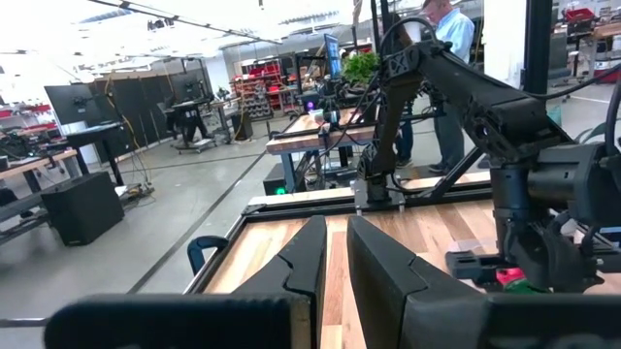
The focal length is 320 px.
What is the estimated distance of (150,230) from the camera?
300.4cm

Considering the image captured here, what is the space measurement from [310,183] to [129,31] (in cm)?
430.0

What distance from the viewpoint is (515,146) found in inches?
13.61

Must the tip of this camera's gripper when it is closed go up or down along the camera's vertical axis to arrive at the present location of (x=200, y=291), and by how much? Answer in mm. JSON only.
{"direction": "down", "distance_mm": 200}

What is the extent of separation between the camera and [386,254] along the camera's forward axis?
0.076 meters

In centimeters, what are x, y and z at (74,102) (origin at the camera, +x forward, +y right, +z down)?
(338.2, -259.6, -82.1)

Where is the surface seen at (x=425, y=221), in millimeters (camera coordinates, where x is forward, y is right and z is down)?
(714, 256, 100)

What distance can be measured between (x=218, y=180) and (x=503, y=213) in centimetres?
397.1

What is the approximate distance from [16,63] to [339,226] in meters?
5.674

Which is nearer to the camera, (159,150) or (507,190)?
(507,190)

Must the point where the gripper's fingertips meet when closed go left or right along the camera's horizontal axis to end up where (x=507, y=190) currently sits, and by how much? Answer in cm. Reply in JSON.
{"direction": "right", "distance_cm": 21.6}

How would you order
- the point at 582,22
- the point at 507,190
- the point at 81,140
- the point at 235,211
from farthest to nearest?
the point at 582,22 > the point at 81,140 > the point at 235,211 > the point at 507,190

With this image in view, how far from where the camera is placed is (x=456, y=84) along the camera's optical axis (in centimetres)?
43.5

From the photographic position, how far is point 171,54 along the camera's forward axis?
4.939 metres

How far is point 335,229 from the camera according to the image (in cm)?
74.9

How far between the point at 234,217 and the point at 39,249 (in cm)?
191.6

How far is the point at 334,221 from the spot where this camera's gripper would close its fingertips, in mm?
686

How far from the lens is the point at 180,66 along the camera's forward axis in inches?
199.02

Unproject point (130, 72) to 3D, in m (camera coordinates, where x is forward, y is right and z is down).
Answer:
(4.877, -2.854, -1.652)

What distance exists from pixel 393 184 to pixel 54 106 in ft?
12.608

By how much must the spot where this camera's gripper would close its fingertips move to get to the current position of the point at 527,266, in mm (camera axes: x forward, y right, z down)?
(234, 227, 79)

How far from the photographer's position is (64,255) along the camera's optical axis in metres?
2.791

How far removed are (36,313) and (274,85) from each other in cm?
416.5

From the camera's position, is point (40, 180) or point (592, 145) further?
point (40, 180)

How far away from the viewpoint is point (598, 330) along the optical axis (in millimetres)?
37

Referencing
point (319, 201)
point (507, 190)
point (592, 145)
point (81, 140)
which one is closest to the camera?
point (592, 145)

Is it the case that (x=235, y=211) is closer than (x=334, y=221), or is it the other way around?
(x=334, y=221)
